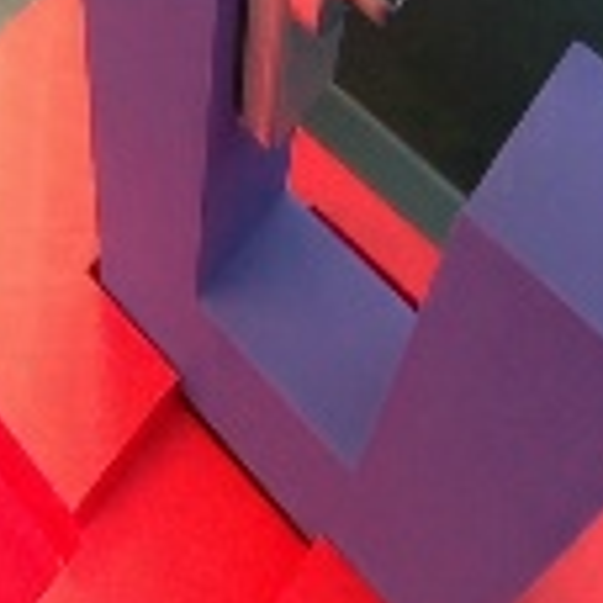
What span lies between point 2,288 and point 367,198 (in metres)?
0.095

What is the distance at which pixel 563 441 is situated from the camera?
118 mm

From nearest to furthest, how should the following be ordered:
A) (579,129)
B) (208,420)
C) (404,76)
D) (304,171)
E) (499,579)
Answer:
(579,129) → (499,579) → (208,420) → (304,171) → (404,76)

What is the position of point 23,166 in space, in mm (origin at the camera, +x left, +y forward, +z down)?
(73, 209, -27)

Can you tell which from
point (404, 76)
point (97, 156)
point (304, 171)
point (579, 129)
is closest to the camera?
point (579, 129)

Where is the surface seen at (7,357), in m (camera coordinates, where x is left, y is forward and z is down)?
(0.069, 0.189, 0.010)

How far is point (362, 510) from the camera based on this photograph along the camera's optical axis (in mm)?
166

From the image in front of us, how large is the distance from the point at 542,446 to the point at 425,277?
0.306 ft

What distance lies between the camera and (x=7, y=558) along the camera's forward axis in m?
0.216

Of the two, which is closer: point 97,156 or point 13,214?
point 97,156

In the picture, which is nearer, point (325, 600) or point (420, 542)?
point (420, 542)

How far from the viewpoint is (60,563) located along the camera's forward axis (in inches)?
8.56

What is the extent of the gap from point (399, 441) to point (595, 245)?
1.90 inches

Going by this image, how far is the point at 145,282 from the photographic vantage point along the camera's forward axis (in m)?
0.182

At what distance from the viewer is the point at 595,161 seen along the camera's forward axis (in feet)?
0.372

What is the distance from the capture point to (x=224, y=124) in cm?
14.2

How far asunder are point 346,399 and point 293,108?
4.9 cm

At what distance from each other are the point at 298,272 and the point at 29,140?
85 mm

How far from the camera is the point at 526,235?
0.356 ft

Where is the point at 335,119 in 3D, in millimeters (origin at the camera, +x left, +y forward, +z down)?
(-12, 297, -49)

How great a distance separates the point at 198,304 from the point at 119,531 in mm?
46

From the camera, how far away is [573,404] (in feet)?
0.372

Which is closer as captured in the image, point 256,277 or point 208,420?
point 256,277
